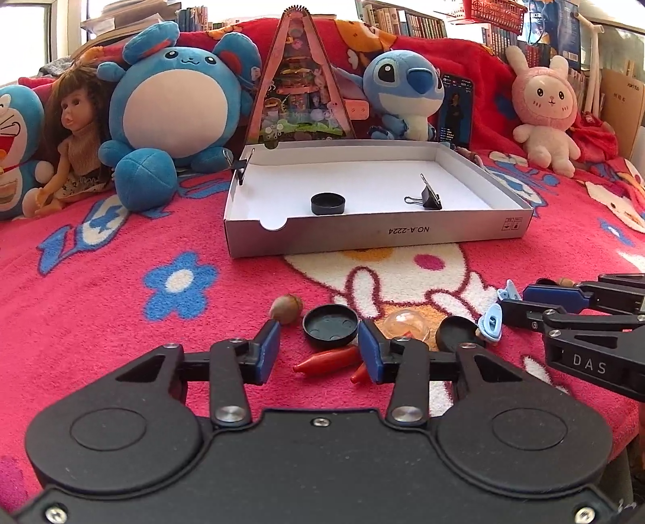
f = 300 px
<question>How far back from the lens is the triangular pink box at pixel (300, 81)?
(1) 0.753 m
(2) 0.406 m
(3) 0.219 m
(4) 0.118 m</question>
<answer>(2) 0.406 m</answer>
<question>Work out how far the white cardboard box at pixel (456, 232) is from the camera's viewpoint.
(1) 0.123 m
(2) 0.256 m
(3) 0.059 m
(4) 0.534 m</question>
<answer>(2) 0.256 m</answer>
<question>i need the depth for the black binder clip at pixel (429, 197)
(1) 0.149 m
(2) 0.309 m</question>
<answer>(2) 0.309 m</answer>
<question>What's the length of the vector from the nut at pixel (285, 307) to the white cardboard box at pixel (456, 232)?
(1) 0.172 m
(2) 0.263 m</question>
<answer>(1) 0.172 m</answer>
<question>Which is closest to the camera between the black lid at pixel (329, 326) and the doll at pixel (74, 136)?
(1) the doll
(2) the black lid</question>
<answer>(2) the black lid</answer>
<question>Is the nut at pixel (285, 307) nearer the camera than the surface at (281, 94), or is it the reverse?
(1) the nut at pixel (285, 307)
(2) the surface at (281, 94)</question>
<answer>(1) the nut at pixel (285, 307)</answer>
